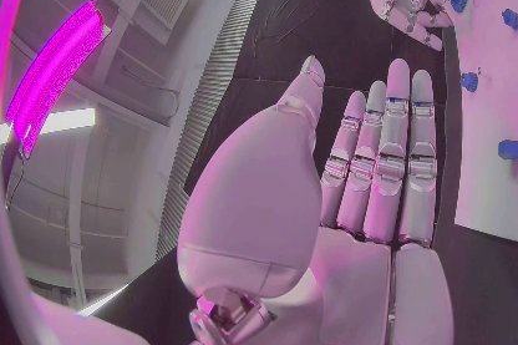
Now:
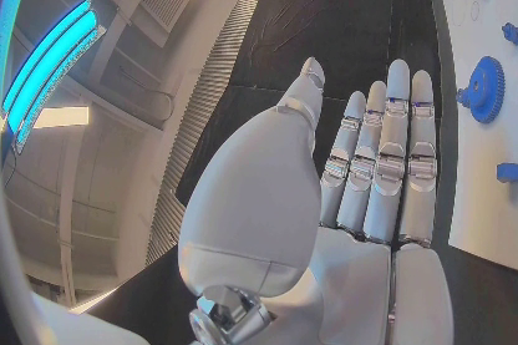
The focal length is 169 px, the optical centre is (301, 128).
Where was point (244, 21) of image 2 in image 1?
[246, 14]
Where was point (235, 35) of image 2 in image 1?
[238, 28]
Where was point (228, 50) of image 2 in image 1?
[231, 43]
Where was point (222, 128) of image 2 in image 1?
[228, 121]
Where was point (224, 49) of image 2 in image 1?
[227, 42]
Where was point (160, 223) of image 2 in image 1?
[168, 218]
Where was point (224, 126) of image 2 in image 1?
[230, 119]
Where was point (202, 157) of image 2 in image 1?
[209, 151]
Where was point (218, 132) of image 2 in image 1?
[224, 125]
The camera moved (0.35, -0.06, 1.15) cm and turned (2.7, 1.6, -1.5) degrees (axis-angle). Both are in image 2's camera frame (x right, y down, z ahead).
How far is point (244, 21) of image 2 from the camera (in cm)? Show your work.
Same point in image 1: (246, 14)
Lens distortion: too large to triangulate
Depth by eye ≈ 138.5 cm
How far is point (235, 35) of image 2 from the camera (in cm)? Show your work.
Same point in image 1: (238, 28)
Lens distortion: too large to triangulate
Depth by eye ≈ 137.4 cm
